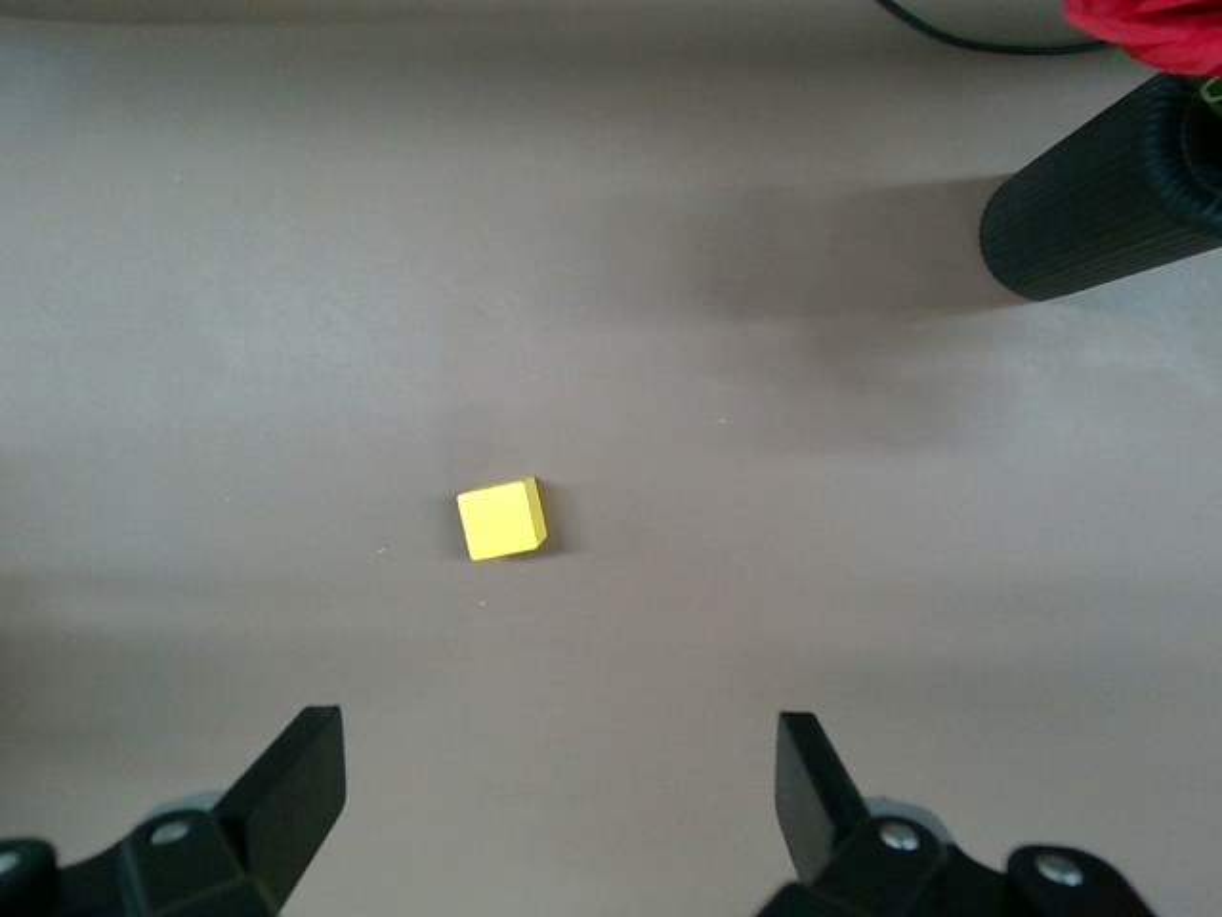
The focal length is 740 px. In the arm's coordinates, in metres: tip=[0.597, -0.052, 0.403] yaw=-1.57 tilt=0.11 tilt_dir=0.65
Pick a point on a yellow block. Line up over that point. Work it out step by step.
Yellow block: pixel (503, 514)
Spot straight below the gripper: (634, 525)
Gap right in the image ≈ -0.091 m
Gap up in the image ≈ 0.014 m
Image right, in the arm's axes = (cos(yaw), sin(yaw)) = (cos(-1.57), sin(-1.57)) = (0.001, -1.000)
Image up, in the arm's axes = (-sin(yaw), cos(yaw)) = (1.000, 0.001)
Move = gap right × image right + gap up × image up = -0.091 × (0.001, -1.000) + 0.014 × (1.000, 0.001) = (0.014, 0.091) m
Target = tip + move = (0.597, -0.052) + (0.014, 0.091) = (0.611, 0.039) m
Distance to move = √(0.014² + 0.091²) = 0.092 m
Already lined up (within 0.02 m)? 0.092 ≥ 0.02, so no
